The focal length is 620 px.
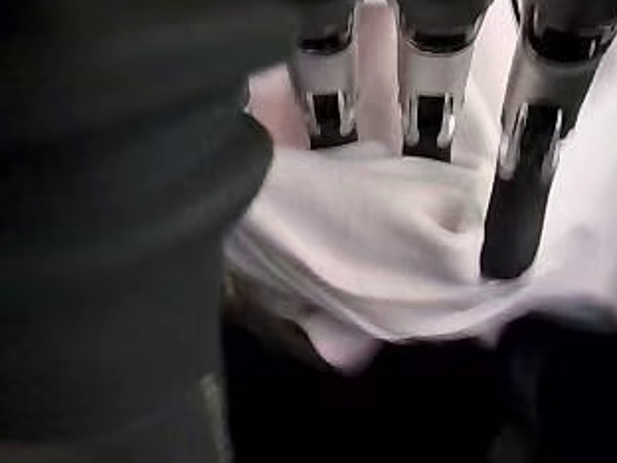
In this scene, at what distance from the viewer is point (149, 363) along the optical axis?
0.238 ft

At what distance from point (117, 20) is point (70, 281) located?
2.4cm

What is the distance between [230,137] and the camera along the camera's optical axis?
0.215 feet

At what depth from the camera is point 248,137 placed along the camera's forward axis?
67 mm

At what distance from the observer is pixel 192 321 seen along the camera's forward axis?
7.3cm

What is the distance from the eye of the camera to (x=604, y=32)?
0.315 ft

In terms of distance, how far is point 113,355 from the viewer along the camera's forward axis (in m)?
0.069

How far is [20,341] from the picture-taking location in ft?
0.212

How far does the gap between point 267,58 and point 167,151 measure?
1.3 cm

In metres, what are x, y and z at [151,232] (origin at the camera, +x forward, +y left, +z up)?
(0.062, 0.015, 0.000)

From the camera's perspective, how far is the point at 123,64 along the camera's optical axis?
0.052 m

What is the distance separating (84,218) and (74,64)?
0.014 metres

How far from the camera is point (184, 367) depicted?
7.6 centimetres

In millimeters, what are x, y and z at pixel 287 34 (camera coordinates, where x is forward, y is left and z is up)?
(65, 2, 19)

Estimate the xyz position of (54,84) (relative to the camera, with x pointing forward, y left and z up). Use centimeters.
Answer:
(5.1, 1.9, 1.1)
